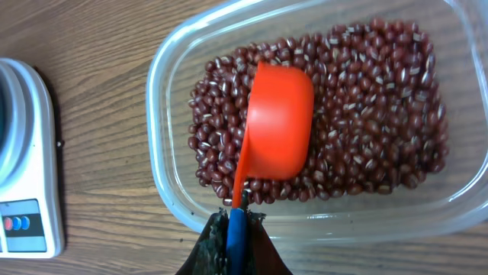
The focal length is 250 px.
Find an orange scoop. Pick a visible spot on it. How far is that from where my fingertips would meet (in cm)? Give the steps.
Where the fingertips would meet: pixel (241, 227), depth ≈ 9.5 cm
Orange scoop: pixel (280, 109), depth ≈ 11.2 cm
Forward = object depth - fingertip depth = 11.2 - 9.5 = 1.7 cm
Right of the fingertips ≈ 1.7 cm
Down from the fingertips ≈ -4.7 cm
Straight-line distance = sqrt(forward^2 + right^2 + down^2) = sqrt(1.7^2 + 1.7^2 + (-4.7)^2) = 5.3 cm
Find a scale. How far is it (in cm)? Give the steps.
Location: (31, 228)
Opposite edges: (32, 68), (32, 257)
Span in the image = 257 - 68 = 189 px
Real span ≈ 20.1 cm
Depth = focal length * real span / span in the image = 250 * 20.1 / 189 = 26.6 cm
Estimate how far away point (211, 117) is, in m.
0.149
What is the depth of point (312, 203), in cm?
17.4
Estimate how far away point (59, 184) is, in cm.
26.7
